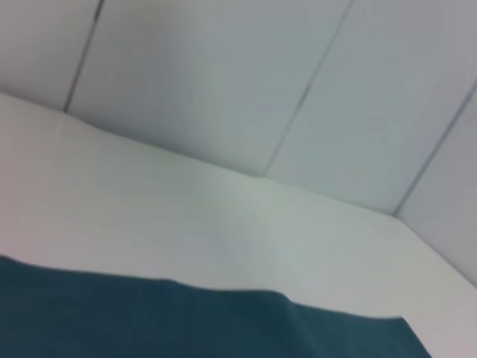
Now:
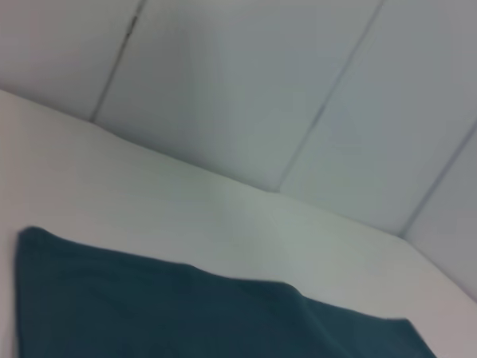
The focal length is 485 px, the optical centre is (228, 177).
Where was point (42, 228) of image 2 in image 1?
[6, 256]
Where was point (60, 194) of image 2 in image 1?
[26, 207]
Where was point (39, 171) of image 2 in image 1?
[3, 180]
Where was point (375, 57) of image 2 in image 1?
[367, 31]
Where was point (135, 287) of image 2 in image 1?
[108, 316]
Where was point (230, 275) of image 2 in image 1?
[214, 286]
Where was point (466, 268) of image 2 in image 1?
[459, 249]
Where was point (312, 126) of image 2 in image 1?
[301, 107]
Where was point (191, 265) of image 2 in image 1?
[171, 280]
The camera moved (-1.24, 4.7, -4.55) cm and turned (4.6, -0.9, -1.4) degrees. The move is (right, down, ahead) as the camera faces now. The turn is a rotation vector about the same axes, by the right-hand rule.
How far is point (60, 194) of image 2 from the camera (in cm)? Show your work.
Match in image 1: (26, 207)
Lens distortion: small
With the camera's turn undone = (26, 207) rotated by (-4.6, 0.9, 1.4) degrees = (32, 241)
Disparity in y = 241 - 194 = 47 px
Pixels from centre = 241 - 177 = 64 px
Depth = (focal length * move down - pixels from centre * move ahead) / disparity = (485 * 4.7 - 64 * (-4.55)) / 47 = (2279.5 - (-291.2)) / 47 = 2570.7 / 47 = 54.7 cm
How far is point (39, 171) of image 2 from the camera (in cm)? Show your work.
Match in image 1: (3, 180)
Lens distortion: small
With the camera's turn undone = (3, 180) rotated by (-4.6, 0.9, 1.4) degrees = (11, 213)
Disparity in y = 213 - 171 = 42 px
Pixels from centre = 213 - 177 = 36 px
Depth = (focal length * move down - pixels from centre * move ahead) / disparity = (485 * 4.7 - 36 * (-4.55)) / 42 = (2279.5 - (-163.8)) / 42 = 2443.3 / 42 = 58.2 cm
